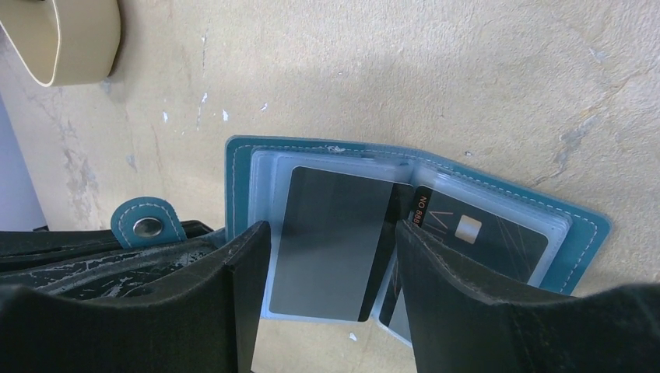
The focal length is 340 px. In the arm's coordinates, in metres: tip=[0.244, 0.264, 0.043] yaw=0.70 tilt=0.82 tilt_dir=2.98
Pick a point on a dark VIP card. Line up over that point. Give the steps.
Dark VIP card: pixel (500, 244)
Spot straight below the gripper: (332, 226)
Gap right in the image ~ 0.065 m
Gap up in the image ~ 0.001 m
Image right, in the arm's axes = (cos(yaw), sin(yaw)) = (cos(0.70), sin(0.70)) = (0.765, 0.644)
Image up, in the arm's axes = (-sin(yaw), cos(yaw)) = (-0.644, 0.765)
Move = gap right * image right + gap up * image up = 0.065 * (0.765, 0.644) + 0.001 * (-0.644, 0.765) = (0.049, 0.043) m
Goal = tip + move = (0.244, 0.264) + (0.049, 0.043) = (0.293, 0.307) m
Distance to move = sqrt(0.049**2 + 0.043**2) = 0.065 m
Lined up before the move (within 0.02 m)? 0.065 >= 0.02, so no
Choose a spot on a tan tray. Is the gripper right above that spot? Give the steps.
Tan tray: pixel (62, 31)
Spot straight below the gripper: (332, 226)
Gap right in the image ~ -0.205 m
Gap up in the image ~ 0.094 m
Image right, in the arm's axes = (cos(yaw), sin(yaw)) = (cos(0.70), sin(0.70)) = (0.765, 0.644)
Image up, in the arm's axes = (-sin(yaw), cos(yaw)) = (-0.644, 0.765)
Move = gap right * image right + gap up * image up = -0.205 * (0.765, 0.644) + 0.094 * (-0.644, 0.765) = (-0.217, -0.060) m
Goal = tip + move = (0.244, 0.264) + (-0.217, -0.060) = (0.027, 0.204) m
Distance to move = sqrt((-0.217)**2 + (-0.060)**2) = 0.225 m
Lined up (within 0.02 m)? 0.225 >= 0.02, so no
